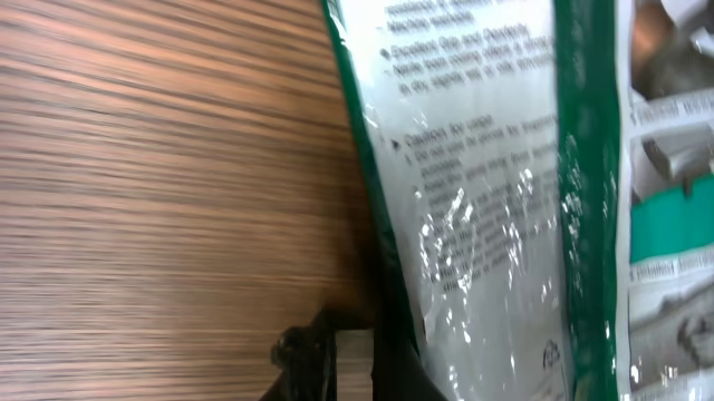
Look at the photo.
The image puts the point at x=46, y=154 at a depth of 3.0 in.
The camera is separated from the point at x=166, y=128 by 3.2 in.
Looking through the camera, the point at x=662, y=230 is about 4.1 in away.
